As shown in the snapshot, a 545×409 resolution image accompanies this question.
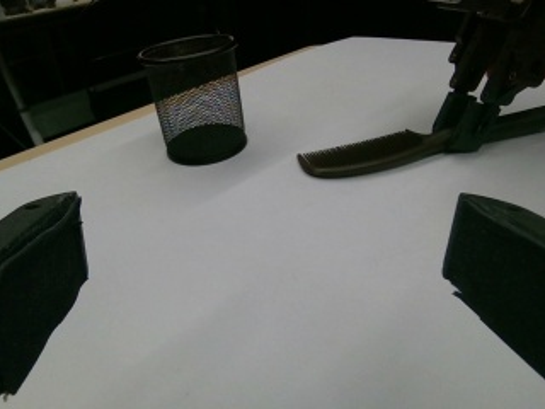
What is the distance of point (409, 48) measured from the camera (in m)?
0.644

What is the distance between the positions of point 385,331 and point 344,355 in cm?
2.5

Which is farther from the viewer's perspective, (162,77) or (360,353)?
(162,77)

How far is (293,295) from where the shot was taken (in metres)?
0.209

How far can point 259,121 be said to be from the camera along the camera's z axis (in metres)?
0.423

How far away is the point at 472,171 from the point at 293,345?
214 millimetres

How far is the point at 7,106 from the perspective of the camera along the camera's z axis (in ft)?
4.728

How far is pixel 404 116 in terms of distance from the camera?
40.5cm

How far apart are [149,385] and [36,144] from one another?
1.618 m

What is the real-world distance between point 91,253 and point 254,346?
0.465ft

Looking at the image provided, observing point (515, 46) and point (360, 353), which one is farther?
point (515, 46)

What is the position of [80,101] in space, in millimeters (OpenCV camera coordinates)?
(-808, -435, 1487)

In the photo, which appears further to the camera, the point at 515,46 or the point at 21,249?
the point at 515,46

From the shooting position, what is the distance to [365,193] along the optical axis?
0.948 feet

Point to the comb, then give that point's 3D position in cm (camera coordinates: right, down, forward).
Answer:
(367, 154), at (7.9, -4.3, 32.3)

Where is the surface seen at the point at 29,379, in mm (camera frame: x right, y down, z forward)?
(-121, 87, 173)

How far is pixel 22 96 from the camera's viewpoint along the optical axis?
139.0cm

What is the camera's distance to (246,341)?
0.186 meters
